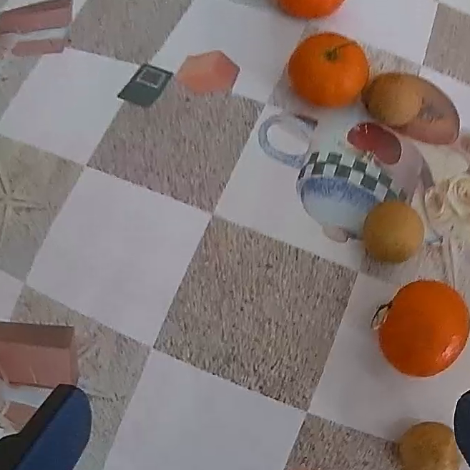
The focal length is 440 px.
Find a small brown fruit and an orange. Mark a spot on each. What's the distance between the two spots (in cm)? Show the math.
Small brown fruit: at (426, 451), depth ≈ 14.4 cm
Orange: at (426, 322), depth ≈ 14.6 cm
Difference across the image ≈ 4.9 cm
Depth difference = 14.6 − 14.4 = 0.2 cm
Distance = √(difference across the image² + depth difference²) = √(4.9² + 0.2²) = 4.9 cm
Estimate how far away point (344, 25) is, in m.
0.217
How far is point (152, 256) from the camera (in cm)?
18.0
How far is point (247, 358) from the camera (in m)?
0.171
